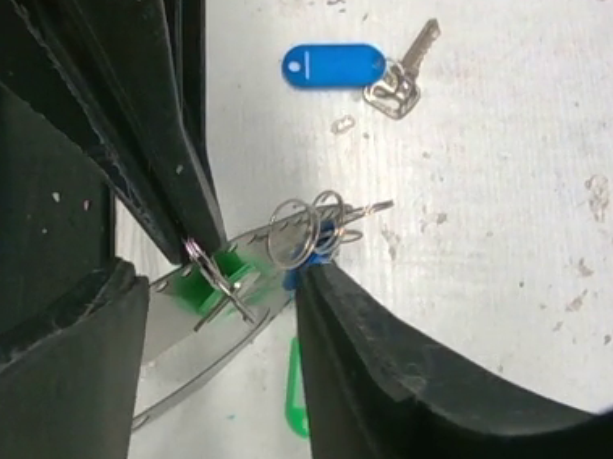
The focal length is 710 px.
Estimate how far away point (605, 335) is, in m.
0.32
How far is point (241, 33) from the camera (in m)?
0.34
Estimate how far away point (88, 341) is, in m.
0.10
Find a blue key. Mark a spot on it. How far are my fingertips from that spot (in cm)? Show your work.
Where the fingertips would meet: pixel (218, 274), depth ~ 14.9 cm
Blue key: pixel (321, 67), depth ~ 33.7 cm
Forward = object depth - fingertip depth = 33.7 - 14.9 = 18.8 cm
Right of the fingertips ~ 4.5 cm
Down from the fingertips ~ -7.6 cm
Distance = sqrt(forward**2 + right**2 + down**2) = sqrt(18.8**2 + 4.5**2 + (-7.6)**2) = 20.8 cm
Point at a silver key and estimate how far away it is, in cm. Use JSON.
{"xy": [392, 96], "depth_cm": 33.7}
